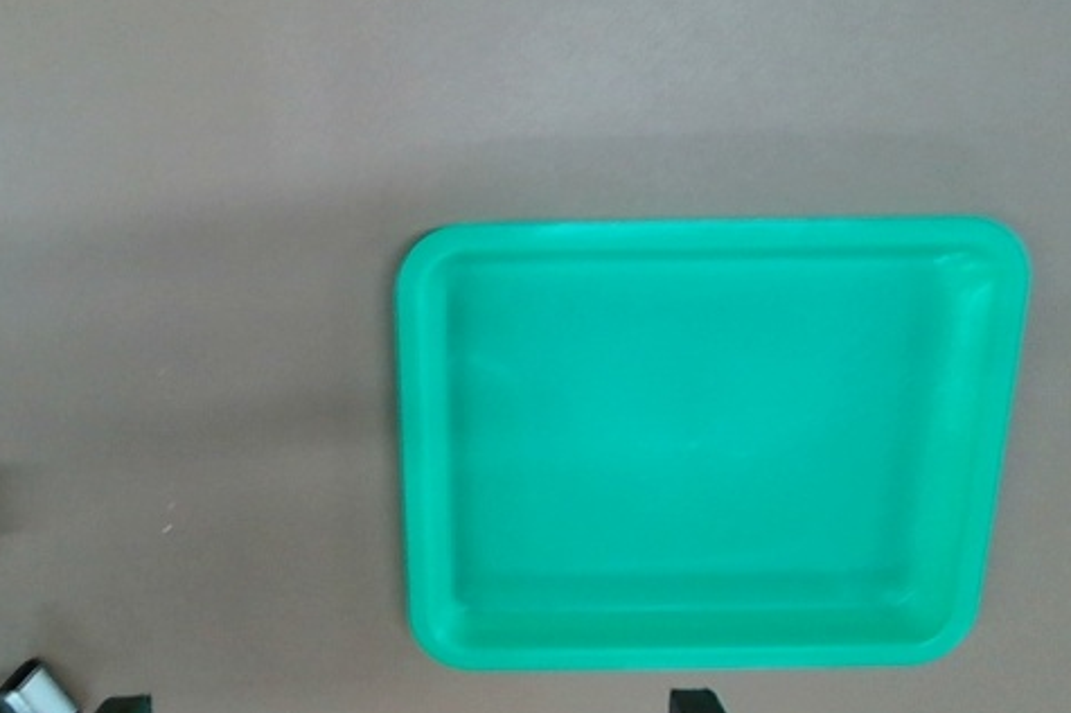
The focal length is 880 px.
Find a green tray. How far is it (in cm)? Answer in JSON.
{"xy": [702, 443], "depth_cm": 50.9}
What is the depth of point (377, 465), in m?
0.52
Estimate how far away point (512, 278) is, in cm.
48.4
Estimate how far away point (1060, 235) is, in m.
0.47
